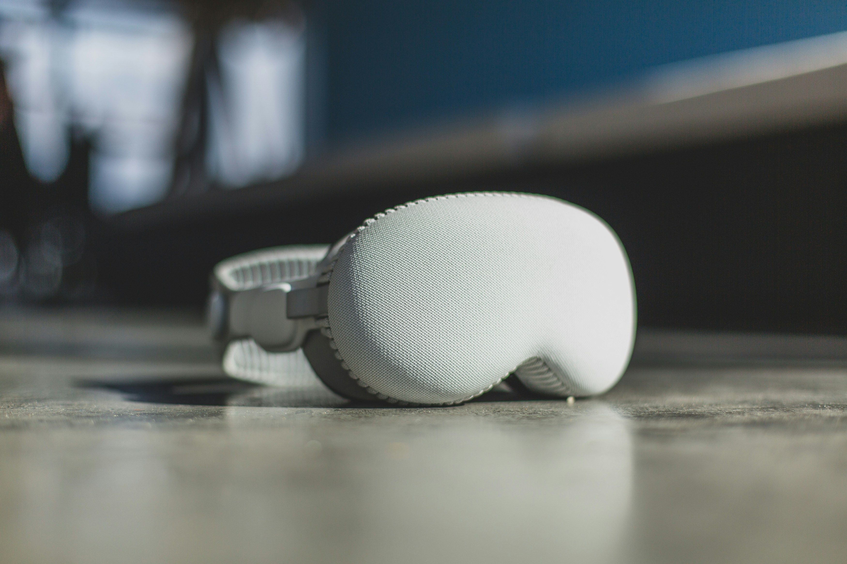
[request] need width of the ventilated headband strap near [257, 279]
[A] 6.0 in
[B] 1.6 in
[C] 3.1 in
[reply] C
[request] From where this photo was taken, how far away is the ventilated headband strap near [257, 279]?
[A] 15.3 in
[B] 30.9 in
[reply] B
